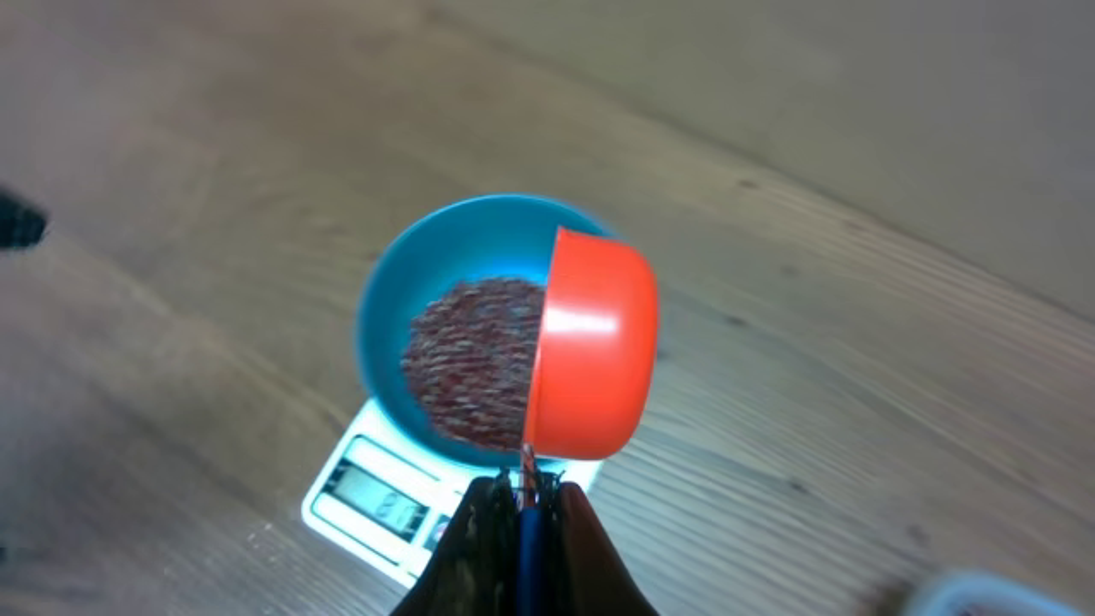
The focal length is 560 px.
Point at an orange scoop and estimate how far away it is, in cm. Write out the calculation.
Position in the image: (599, 324)
Opposite edges: (579, 457), (613, 239)
Size in the image = √((613 − 579)² + (457 − 239)²) = 221 px
Physical size ≈ 5.5 cm
Distance from the camera = focal length × physical size / size in the image = 560 × 5.5 / 221 = 13.9 cm
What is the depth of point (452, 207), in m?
0.340
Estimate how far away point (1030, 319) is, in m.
0.452
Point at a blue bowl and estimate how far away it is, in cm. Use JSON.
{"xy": [485, 238], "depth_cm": 36.8}
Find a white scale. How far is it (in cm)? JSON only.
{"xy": [382, 502], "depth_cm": 34.9}
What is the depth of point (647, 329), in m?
0.133
